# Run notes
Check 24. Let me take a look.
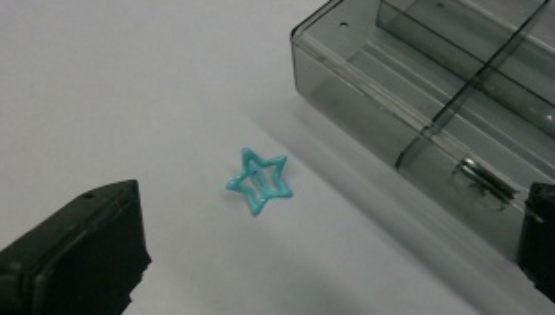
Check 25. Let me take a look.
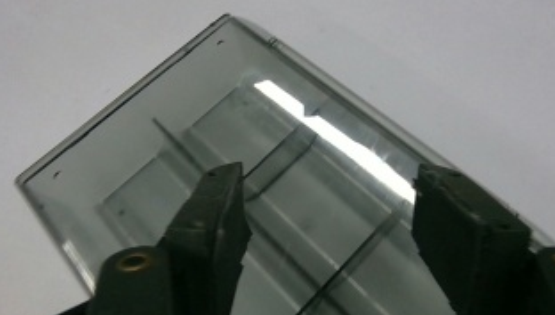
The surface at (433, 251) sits 86 millimeters from the camera.
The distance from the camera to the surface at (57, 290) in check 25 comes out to 196 millimeters.
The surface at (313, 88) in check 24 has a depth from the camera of 182 millimeters.
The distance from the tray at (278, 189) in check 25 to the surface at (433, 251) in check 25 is 117 millimeters.
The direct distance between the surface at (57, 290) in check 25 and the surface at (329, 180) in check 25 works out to 147 millimeters.
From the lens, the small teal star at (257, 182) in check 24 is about 177 millimeters away.
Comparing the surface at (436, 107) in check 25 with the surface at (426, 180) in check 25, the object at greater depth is the surface at (436, 107) in check 25.
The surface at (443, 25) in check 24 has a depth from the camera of 214 millimeters.
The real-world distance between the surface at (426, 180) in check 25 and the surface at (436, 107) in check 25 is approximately 129 millimeters.
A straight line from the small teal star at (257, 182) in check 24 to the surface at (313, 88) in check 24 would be 51 millimeters long.
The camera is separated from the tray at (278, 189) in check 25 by 197 millimeters.
